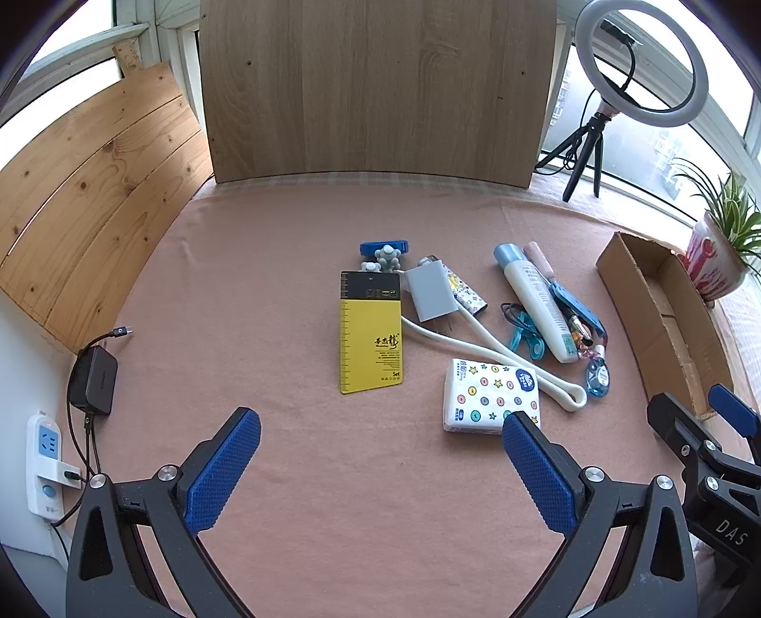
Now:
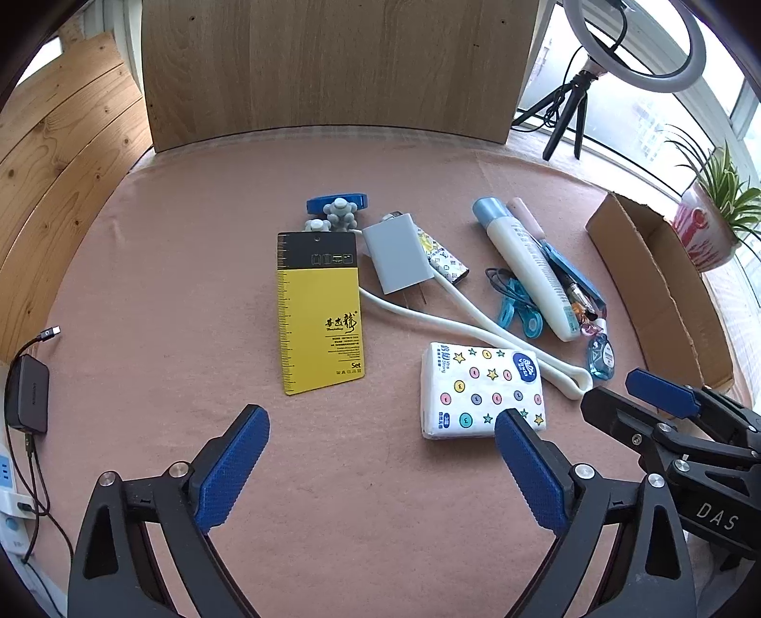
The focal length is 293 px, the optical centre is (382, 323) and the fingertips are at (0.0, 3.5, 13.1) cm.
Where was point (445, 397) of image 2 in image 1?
[461, 398]
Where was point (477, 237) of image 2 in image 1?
[496, 277]
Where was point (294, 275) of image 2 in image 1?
[353, 304]
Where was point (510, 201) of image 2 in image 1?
[526, 245]
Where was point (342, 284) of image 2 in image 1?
[388, 312]
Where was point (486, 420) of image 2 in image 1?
[491, 417]
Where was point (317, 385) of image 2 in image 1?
[365, 387]
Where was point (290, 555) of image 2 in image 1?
[331, 518]
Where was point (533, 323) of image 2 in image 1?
[537, 348]
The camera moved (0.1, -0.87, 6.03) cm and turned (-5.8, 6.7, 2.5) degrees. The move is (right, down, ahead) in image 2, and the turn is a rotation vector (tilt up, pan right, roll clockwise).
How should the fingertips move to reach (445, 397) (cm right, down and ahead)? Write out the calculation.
Same point in image 1: (461, 398)
Lens distortion: small
Corrected for the turn = (461, 398) rotated by (5.8, -6.7, -2.5) degrees = (426, 363)
Shift in y = 363 - 397 = -34 px
Pixels from centre = 363 - 323 = 40 px
Depth = (focal length * move down - pixels from centre * move ahead) / shift = (293 * (-0.87) - 40 * 6.03) / (-34) = (-254.91 - 241.2) / (-34) = -496.11 / (-34) = 14.6 cm
Right of the camera ≈ 3.3 cm
Down from the camera ≈ 3.8 cm
From the fingertips = (right, down, depth) - fingertips = (3.3, 3.8, 14.6) - (0.0, 3.5, 13.1) = (3.3, 0.3, 1.5) cm
Between the fingers? maybe
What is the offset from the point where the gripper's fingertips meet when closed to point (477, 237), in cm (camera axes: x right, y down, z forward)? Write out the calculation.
Same point in image 1: (496, 277)
Lens distortion: too large to triangulate
Depth by eye ≈ 25.0 cm
Right of the camera ≈ 8.7 cm
Down from the camera ≈ -7.9 cm
From the fingertips = (right, down, depth) - fingertips = (8.7, -7.9, 25.0) - (0.0, 3.5, 13.1) = (8.7, -11.4, 11.9) cm
Between the fingers? no
